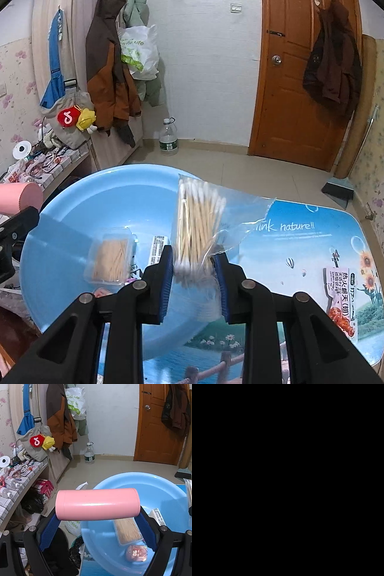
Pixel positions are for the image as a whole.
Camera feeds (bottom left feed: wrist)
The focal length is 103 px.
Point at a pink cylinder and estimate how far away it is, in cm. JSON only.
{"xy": [97, 503], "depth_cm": 9.4}
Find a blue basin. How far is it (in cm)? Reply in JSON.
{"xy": [157, 486], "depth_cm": 25.2}
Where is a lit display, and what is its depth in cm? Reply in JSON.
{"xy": [137, 552], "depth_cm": 16.3}
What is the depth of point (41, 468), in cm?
82.2
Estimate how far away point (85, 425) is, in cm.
116.6
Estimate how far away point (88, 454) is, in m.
1.49
